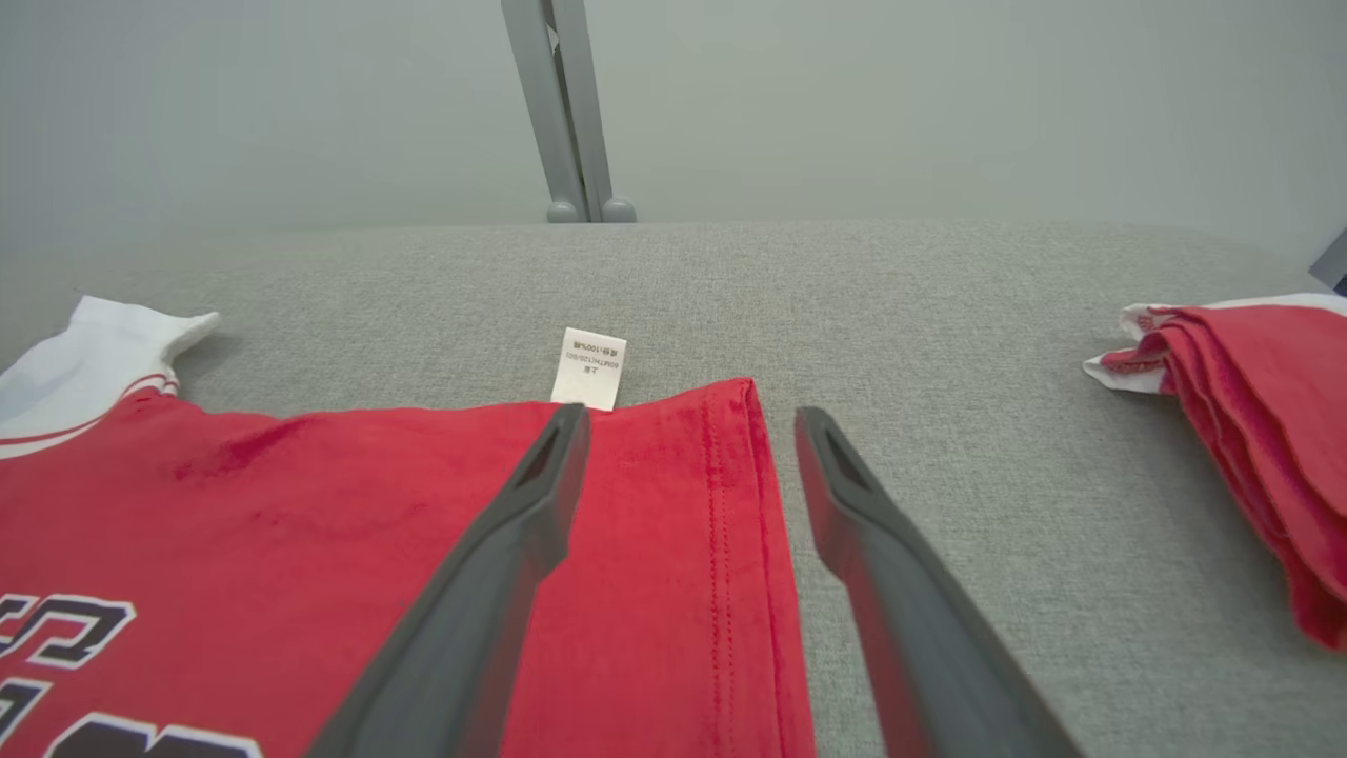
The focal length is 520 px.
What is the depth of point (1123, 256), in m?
0.298
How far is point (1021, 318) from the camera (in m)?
0.252
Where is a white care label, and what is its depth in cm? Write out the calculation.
Pixel: (589, 370)
Endpoints: (559, 364), (620, 376)
Size in pixels = √((620 - 559)² + (376 - 364)²) = 62 px
True size ≈ 2.6 cm
Distance = focal length · true size / size in pixels = 520 · 2.6 / 62 = 21.8 cm
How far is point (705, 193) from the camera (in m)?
0.616
